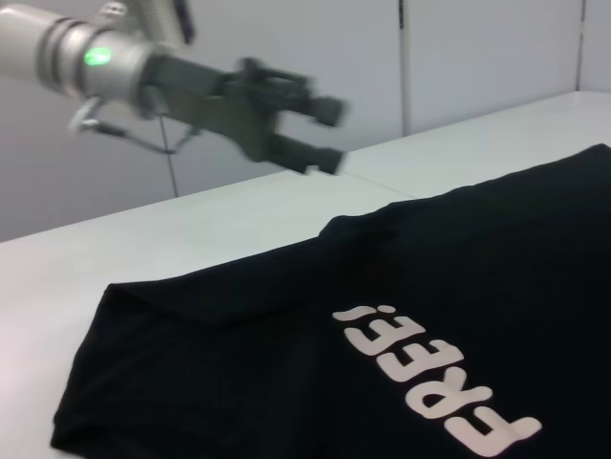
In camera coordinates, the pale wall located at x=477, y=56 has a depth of 101.4 cm.
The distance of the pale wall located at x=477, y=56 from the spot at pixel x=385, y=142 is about 23.0 cm.
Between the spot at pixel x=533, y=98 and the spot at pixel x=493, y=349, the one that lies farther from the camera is the spot at pixel x=533, y=98.
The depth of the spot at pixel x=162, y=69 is 42.4 cm.
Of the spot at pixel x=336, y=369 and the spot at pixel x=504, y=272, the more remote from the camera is the spot at pixel x=504, y=272.
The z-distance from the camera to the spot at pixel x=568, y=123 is 94.2 cm.
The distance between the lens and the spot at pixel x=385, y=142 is 97.0 cm.
